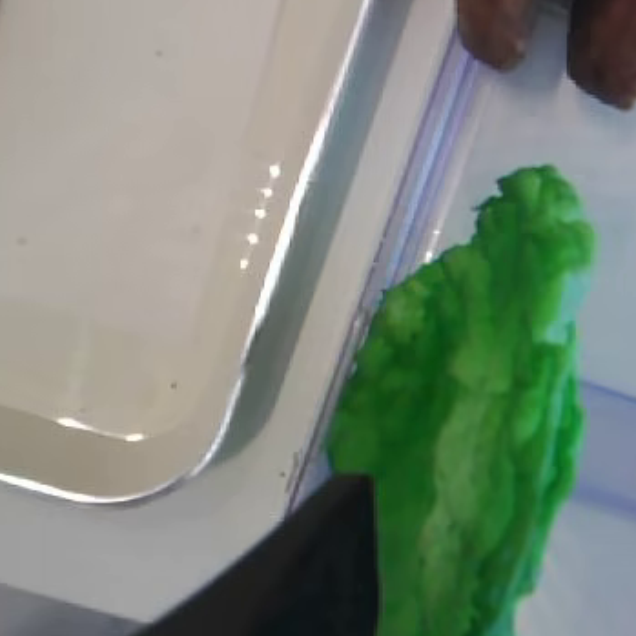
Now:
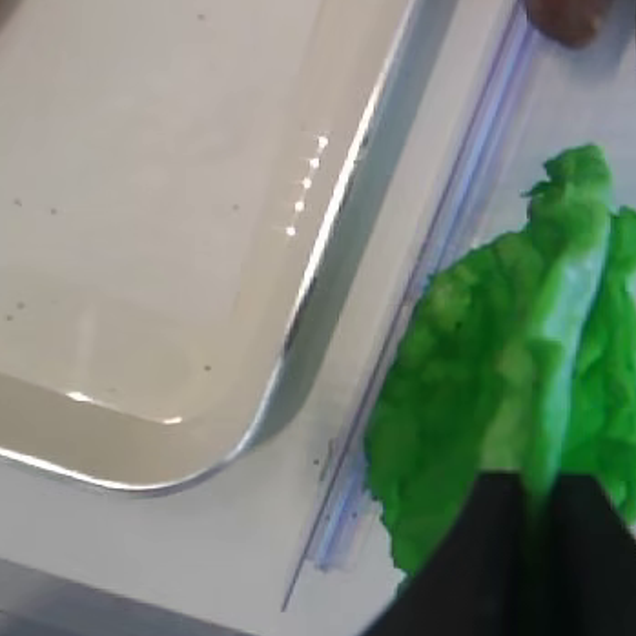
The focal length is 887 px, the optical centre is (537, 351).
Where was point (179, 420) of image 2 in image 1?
[141, 436]
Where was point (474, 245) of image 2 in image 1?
[427, 259]
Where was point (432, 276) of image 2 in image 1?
[387, 290]
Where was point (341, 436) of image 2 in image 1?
[304, 448]
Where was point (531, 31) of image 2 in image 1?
[471, 59]
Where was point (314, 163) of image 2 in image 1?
[267, 192]
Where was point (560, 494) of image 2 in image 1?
on the gripper
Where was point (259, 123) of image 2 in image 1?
[217, 151]
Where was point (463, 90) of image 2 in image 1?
[411, 115]
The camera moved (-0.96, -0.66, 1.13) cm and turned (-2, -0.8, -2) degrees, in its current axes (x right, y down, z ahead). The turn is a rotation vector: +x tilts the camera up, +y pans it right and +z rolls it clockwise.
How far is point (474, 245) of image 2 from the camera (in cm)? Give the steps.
Same point in image 1: (427, 259)
Lens distortion: small
With the camera's turn undone = (427, 259) rotated by (2, 0.8, 2) degrees = (443, 224)
Disparity in x = 443 - 474 = -31 px
Pixels from centre = 443 - 537 = -94 px
Depth = (focal length × move right - pixels from centre × move ahead) / disparity = (887 × (-0.96) - (-94) × 1.13) / (-31) = (-851.52 - (-106.22)) / (-31) = -745.3 / (-31) = 24.0 cm
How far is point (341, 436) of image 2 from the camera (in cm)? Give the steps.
Same point in image 1: (304, 448)
Lens distortion: small
With the camera's turn undone = (304, 448) rotated by (2, 0.8, 2) degrees = (315, 409)
Disparity in y = 409 - 436 = -27 px
Pixels from centre = 409 - 351 = 58 px
Depth = (focal length × move down - pixels from centre × move ahead) / disparity = (887 × (-0.66) - 58 × 1.13) / (-27) = (-585.42 - 65.54) / (-27) = -650.96 / (-27) = 24.1 cm
